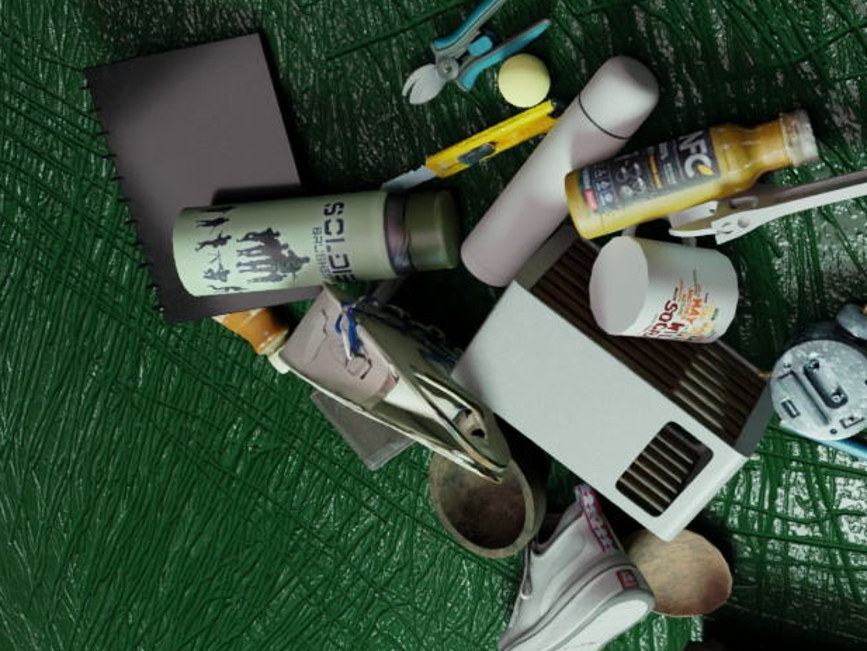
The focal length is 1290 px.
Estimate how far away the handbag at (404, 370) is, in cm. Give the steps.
Edges: (283, 344), (511, 460)
Actual size parallel to the image plane ≈ 21.2 cm
Size in pixels = √((511 − 283)² + (460 − 344)²) = 256 px
Distance from the camera = focal length × actual size / size in pixels = 1290 × 21.2 / 256 = 106.8 cm
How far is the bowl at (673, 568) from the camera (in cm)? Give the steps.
Edges: (632, 561), (727, 562)
Actual size parallel to the image plane ≈ 8.8 cm
Size in pixels = √((727 − 632)² + (562 − 561)²) = 95 px
Distance from the camera = focal length × actual size / size in pixels = 1290 × 8.8 / 95 = 119.5 cm
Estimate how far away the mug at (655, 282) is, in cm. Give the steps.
Edges: (588, 288), (738, 288)
Actual size parallel to the image plane ≈ 11.7 cm
Size in pixels = 738 − 588 = 150 px
Distance from the camera = focal length × actual size / size in pixels = 1290 × 11.7 / 150 = 100.6 cm
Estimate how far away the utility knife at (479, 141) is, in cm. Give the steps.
Edges: (385, 190), (556, 109)
Actual size parallel to the image plane ≈ 15.6 cm
Size in pixels = √((556 − 385)² + (190 − 109)²) = 189 px
Distance from the camera = focal length × actual size / size in pixels = 1290 × 15.6 / 189 = 106.5 cm
